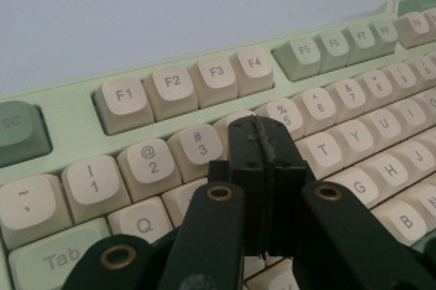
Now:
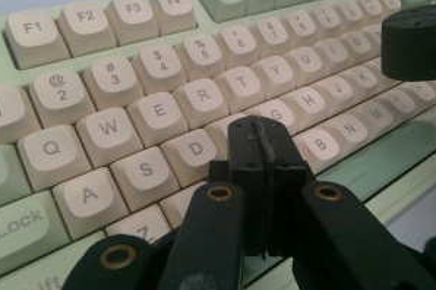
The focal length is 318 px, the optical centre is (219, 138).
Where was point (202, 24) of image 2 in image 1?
[278, 83]
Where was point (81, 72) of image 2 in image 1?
[165, 138]
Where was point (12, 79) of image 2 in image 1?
[101, 146]
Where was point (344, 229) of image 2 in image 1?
on the gripper
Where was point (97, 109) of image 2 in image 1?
[182, 178]
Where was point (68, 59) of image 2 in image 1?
[152, 123]
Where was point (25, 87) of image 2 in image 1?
[114, 154]
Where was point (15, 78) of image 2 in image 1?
[104, 144]
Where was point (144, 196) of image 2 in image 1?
hidden
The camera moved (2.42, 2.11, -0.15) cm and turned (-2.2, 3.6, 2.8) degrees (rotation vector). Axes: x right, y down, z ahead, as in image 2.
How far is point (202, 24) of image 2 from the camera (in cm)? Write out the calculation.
In image 1: (278, 83)
Lens distortion: small
With the camera's turn undone = (278, 83) rotated by (2.2, -3.6, -2.8) degrees = (255, 69)
Parallax in x = 255 − 202 = 53 px
Pixels from centre = 255 − 219 = 36 px
Depth = (focal length × move right − pixels from centre × move ahead) ÷ parallax = (318 × 2.42 − 36 × (-0.15)) ÷ 53 = (769.56 − (-5.4)) ÷ 53 = 774.96 ÷ 53 = 14.6 cm
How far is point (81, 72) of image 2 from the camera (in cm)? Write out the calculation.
In image 1: (165, 138)
Lens distortion: small
With the camera's turn undone = (165, 138) rotated by (2.2, -3.6, -2.8) degrees = (144, 129)
Parallax in x = 144 − 81 = 63 px
Pixels from centre = 144 − 219 = -75 px
Depth = (focal length × move right − pixels from centre × move ahead) ÷ parallax = (318 × 2.42 − (-75) × (-0.15)) ÷ 63 = (769.56 − 11.25) ÷ 63 = 758.31 ÷ 63 = 12.0 cm
